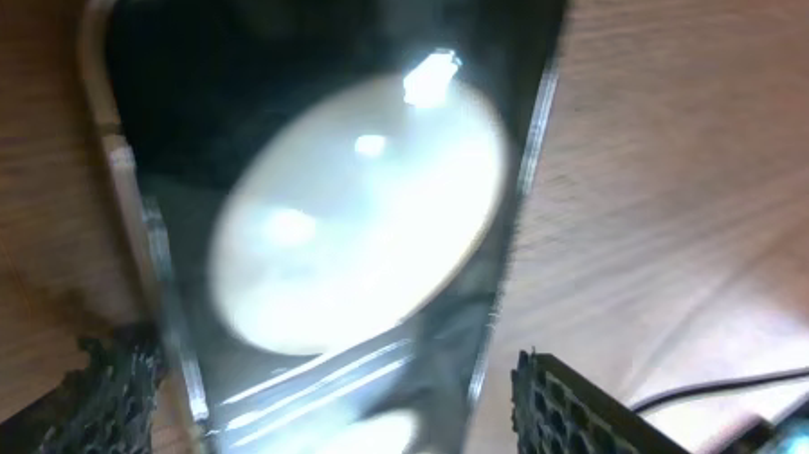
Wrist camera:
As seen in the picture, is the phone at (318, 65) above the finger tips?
Yes.
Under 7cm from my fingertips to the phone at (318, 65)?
Yes.
